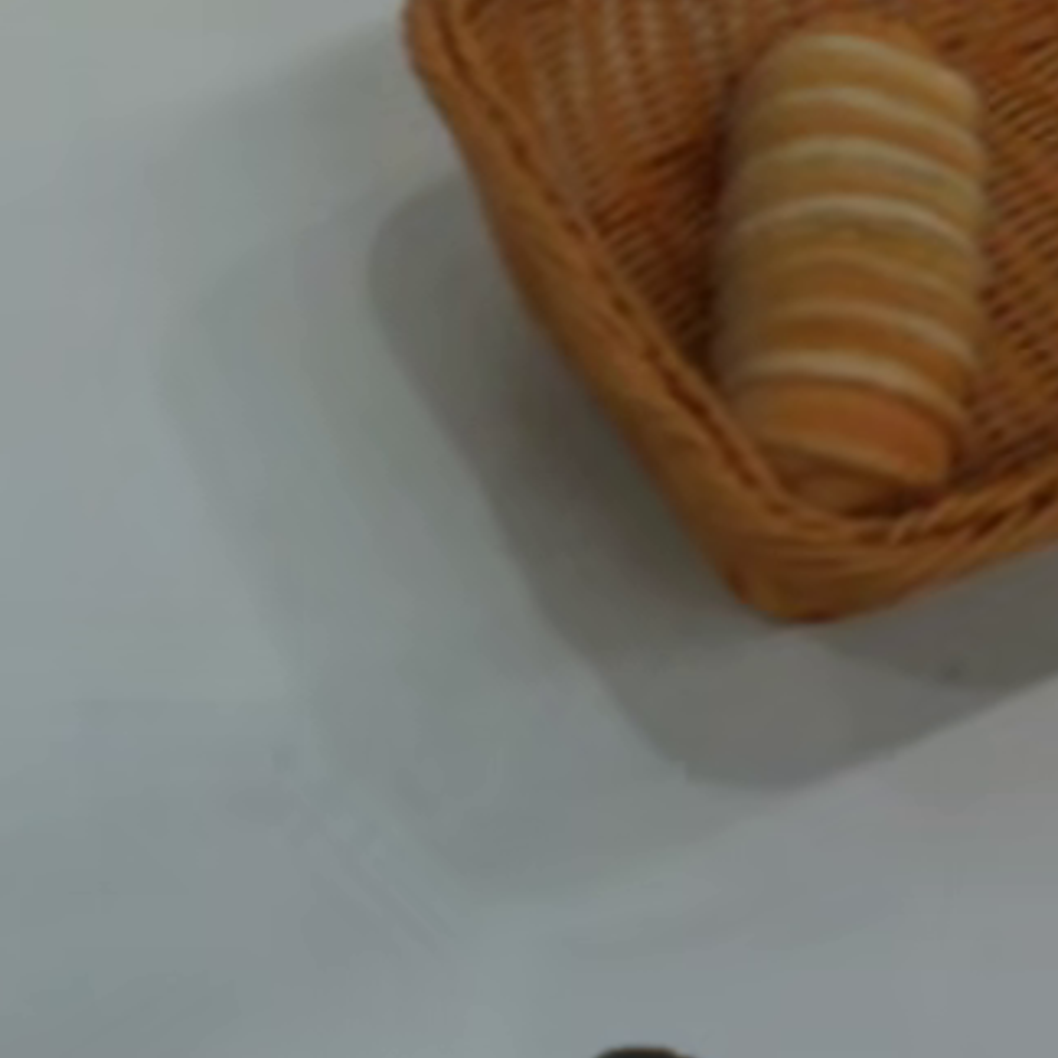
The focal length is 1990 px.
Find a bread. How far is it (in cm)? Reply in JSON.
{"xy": [853, 259], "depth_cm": 47.8}
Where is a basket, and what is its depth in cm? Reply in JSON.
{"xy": [520, 197], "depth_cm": 46.0}
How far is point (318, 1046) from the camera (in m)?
0.432
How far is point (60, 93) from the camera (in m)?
0.601
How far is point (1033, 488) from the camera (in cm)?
42.5
